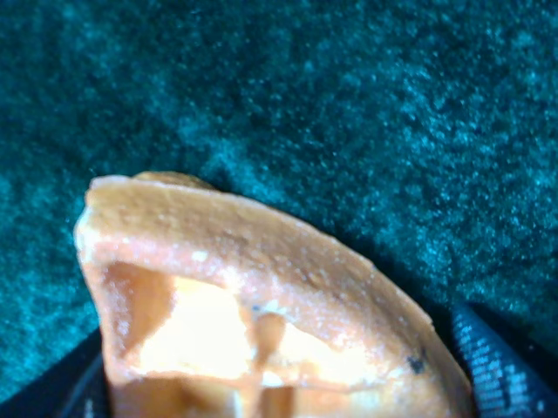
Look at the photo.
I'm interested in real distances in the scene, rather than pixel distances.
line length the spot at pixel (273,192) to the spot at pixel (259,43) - 31mm
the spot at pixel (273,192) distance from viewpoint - 118mm
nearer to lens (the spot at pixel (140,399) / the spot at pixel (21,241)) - the spot at pixel (140,399)
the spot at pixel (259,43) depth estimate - 109mm
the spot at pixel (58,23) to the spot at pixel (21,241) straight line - 51mm
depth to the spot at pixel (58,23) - 111mm
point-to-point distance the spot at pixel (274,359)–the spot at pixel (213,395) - 14mm
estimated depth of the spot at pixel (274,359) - 88mm
